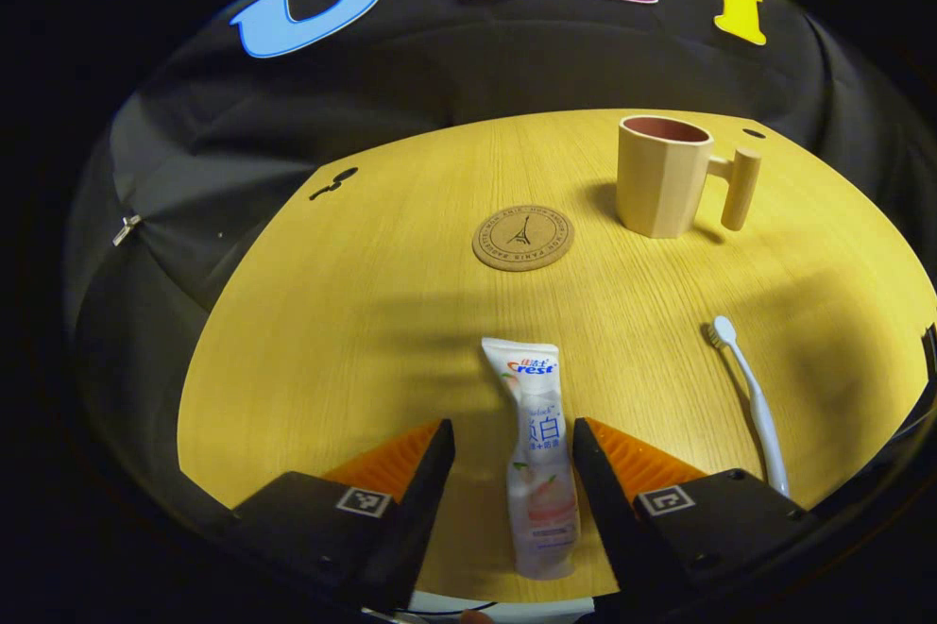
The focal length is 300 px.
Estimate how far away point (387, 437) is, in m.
0.166
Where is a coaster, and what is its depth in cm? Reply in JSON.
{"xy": [524, 235], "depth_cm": 26.9}
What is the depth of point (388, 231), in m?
0.314
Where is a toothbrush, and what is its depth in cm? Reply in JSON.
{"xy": [722, 334], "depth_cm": 16.4}
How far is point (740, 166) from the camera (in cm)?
15.8
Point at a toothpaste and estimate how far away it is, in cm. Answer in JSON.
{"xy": [545, 521], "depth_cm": 10.3}
